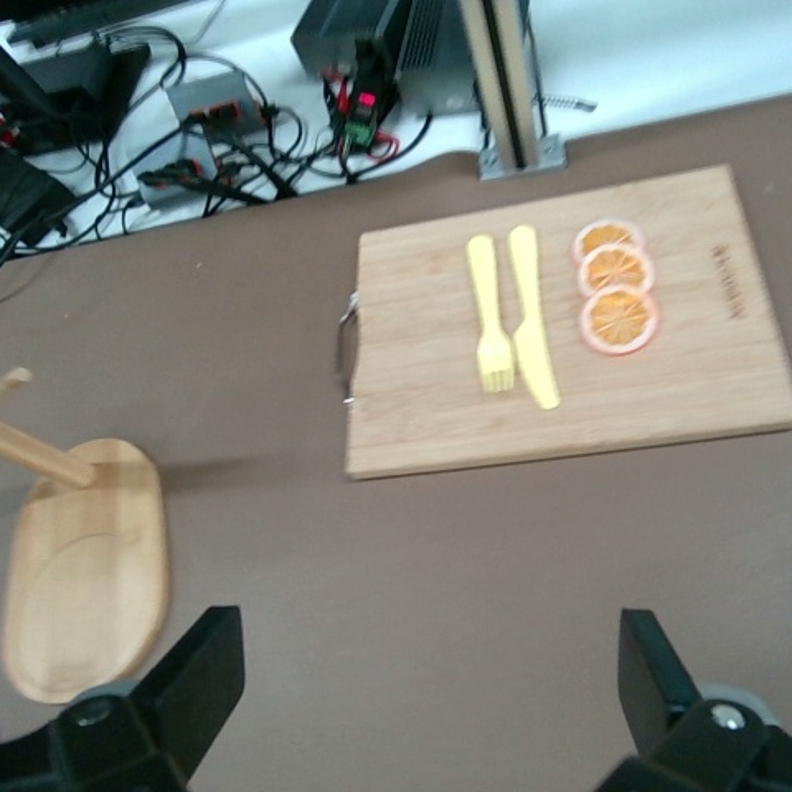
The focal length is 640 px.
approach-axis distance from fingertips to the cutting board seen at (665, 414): 293 millimetres
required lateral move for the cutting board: Right
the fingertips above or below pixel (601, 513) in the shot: Below
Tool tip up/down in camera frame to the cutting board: Up
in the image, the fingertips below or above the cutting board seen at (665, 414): Below
